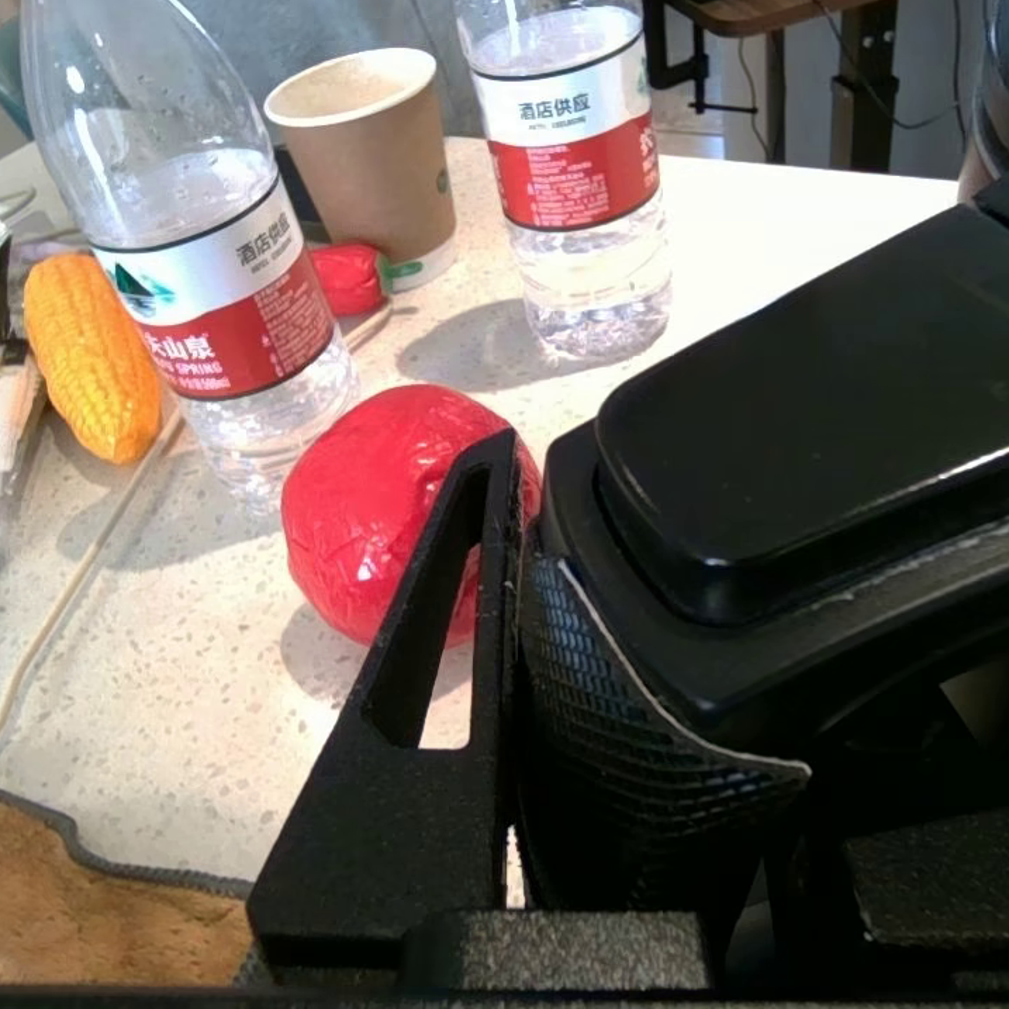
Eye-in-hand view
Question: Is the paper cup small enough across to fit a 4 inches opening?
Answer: Yes

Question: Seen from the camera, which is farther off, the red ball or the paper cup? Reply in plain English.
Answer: the paper cup

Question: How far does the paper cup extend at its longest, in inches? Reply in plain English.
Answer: Best guess, 4.4 inches.

